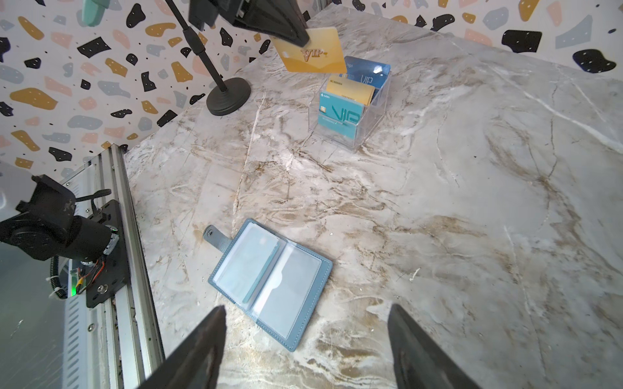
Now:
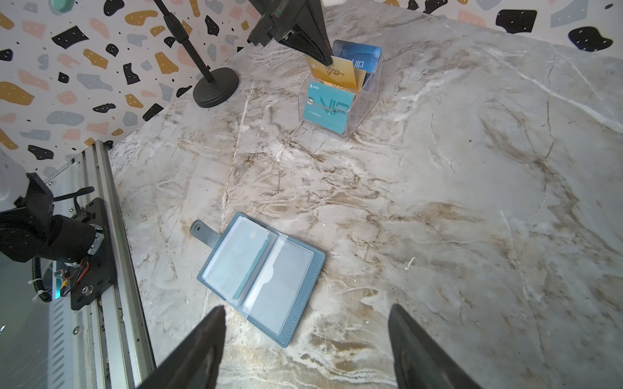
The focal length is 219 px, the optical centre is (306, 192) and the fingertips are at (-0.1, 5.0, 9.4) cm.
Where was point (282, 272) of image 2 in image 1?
[291, 278]
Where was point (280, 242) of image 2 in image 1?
[288, 249]
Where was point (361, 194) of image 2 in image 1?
[368, 205]
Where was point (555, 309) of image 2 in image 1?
[556, 324]
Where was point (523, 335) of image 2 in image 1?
[524, 349]
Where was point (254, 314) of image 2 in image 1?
[262, 318]
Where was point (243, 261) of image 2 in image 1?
[253, 266]
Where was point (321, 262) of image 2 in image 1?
[328, 270]
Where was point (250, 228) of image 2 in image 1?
[260, 234]
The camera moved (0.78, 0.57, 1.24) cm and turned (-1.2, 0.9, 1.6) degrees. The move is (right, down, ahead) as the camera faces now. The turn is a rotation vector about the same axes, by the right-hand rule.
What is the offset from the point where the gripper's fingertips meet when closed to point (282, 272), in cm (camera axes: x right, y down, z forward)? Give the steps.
In image 1: (291, 278)
Lens distortion: small
Without the rotation = (291, 278) rotated by (1.2, -0.9, -1.6) degrees = (290, 273)
Shift in x = 290 - 282 = 8 px, too small to triangulate
Depth ≈ 27.0 cm
Right of the camera ≈ -3.0 cm
Down from the camera ≈ 9.3 cm
Offset = (right, down, depth) - fingertips = (-3.0, 9.3, 27.0) - (-0.1, 5.0, 9.4) = (-2.9, 4.3, 17.6) cm
Between the fingers? no
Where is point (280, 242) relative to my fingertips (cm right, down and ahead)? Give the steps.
In image 1: (288, 249)
Lens distortion: small
Without the rotation = (288, 249) rotated by (1.2, -0.9, -1.6) degrees = (286, 245)
Shift in x = 286 - 280 = 6 px, too small to triangulate
Depth ≈ 29.0 cm
Right of the camera ≈ -3.5 cm
Down from the camera ≈ 6.3 cm
Offset = (right, down, depth) - fingertips = (-3.5, 6.3, 29.0) - (-0.1, 5.0, 9.4) = (-3.4, 1.3, 19.6) cm
Between the fingers? no
